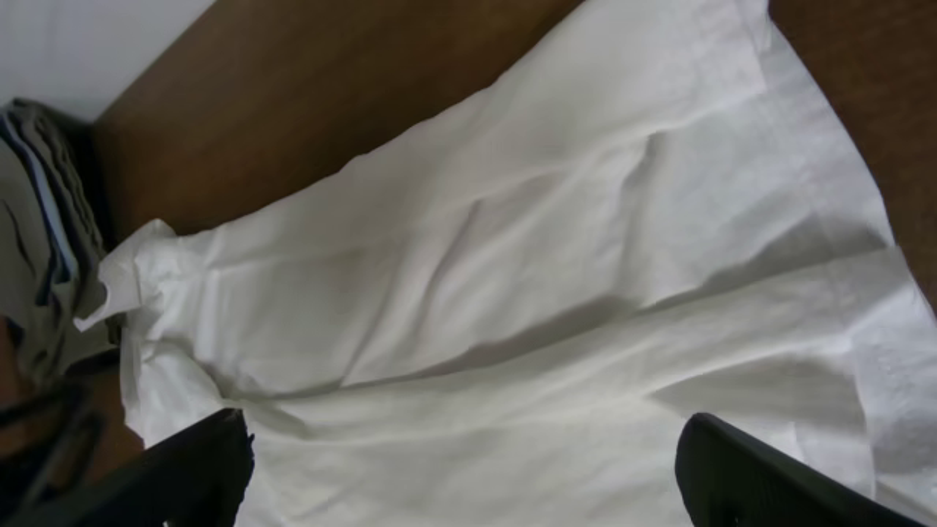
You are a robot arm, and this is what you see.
- Distance between end-effector fingertips and the white cloth at 596,264? Answer in cm. No need to be exact. Just the number.
= 15
